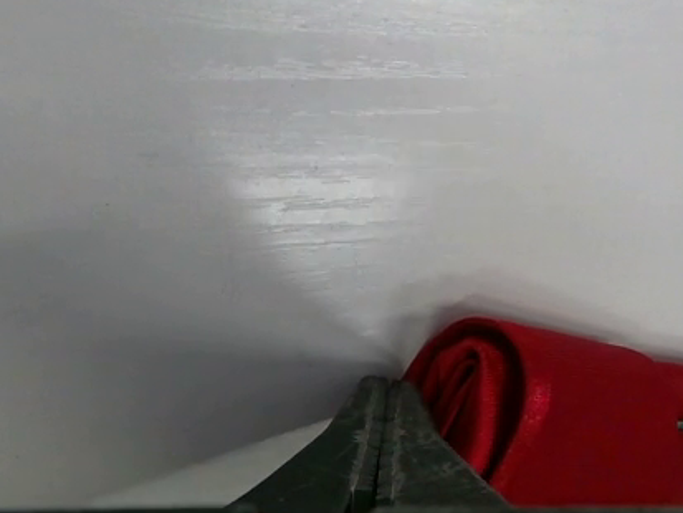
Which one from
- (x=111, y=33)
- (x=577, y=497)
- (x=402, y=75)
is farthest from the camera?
(x=577, y=497)

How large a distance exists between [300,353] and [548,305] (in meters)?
0.07

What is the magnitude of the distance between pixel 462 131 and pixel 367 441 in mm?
63

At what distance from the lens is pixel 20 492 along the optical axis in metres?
0.12

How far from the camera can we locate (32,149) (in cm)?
9.9

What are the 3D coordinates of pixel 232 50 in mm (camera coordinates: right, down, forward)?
(-16, -31, 104)

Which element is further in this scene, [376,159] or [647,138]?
[647,138]

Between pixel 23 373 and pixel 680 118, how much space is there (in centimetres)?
15.0

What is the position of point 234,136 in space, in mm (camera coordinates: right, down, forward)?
(-17, -19, 110)

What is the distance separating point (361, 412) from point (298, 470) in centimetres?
2.7

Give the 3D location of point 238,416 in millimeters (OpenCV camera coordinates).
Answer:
(-21, 33, 135)

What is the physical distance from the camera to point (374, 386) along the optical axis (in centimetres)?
13.2

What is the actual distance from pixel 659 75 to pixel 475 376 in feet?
0.26

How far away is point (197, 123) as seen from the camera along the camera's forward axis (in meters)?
0.11

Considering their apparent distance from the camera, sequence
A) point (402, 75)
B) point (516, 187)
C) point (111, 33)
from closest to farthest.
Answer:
point (111, 33), point (402, 75), point (516, 187)

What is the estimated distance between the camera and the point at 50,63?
96mm

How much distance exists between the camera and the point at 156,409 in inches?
4.96

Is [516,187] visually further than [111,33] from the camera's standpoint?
Yes

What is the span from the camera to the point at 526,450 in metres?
0.15

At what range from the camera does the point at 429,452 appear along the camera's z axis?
9.4 centimetres

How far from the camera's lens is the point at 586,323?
171mm

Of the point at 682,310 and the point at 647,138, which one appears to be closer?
the point at 647,138
